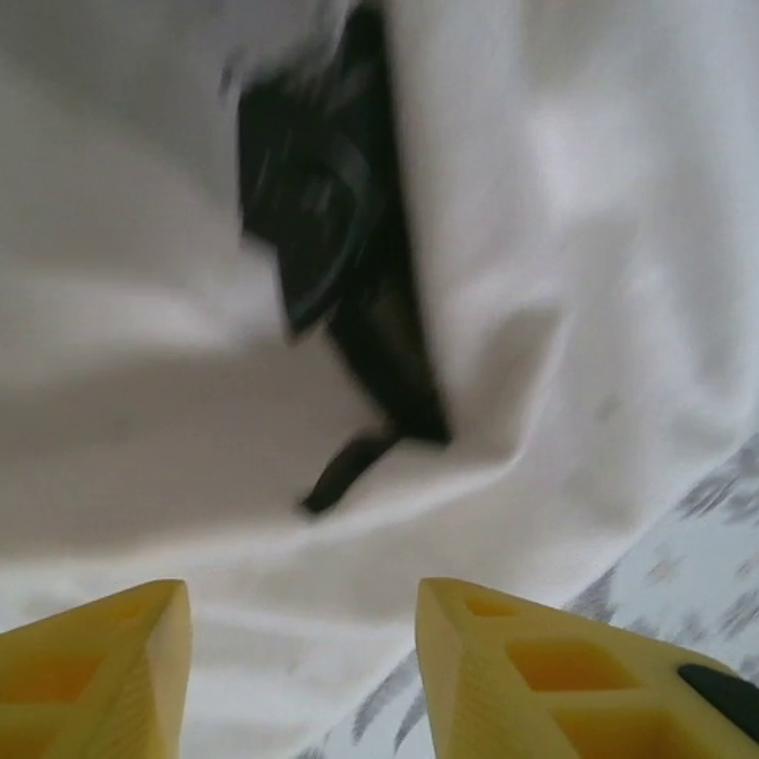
If this photo were placed immediately to the right of another photo, would the leaf-printed table cover located at (704,584) be closer to the join than to this photo's outer edge?
no
Which direction, right or left, would you tug the leaf-printed table cover located at (704,584) to get it nearer the middle of the image?
left
If the goal is to get the cream cloth located at (51,407) farther from the photo's vertical midline, should I tap its right or left side?
right
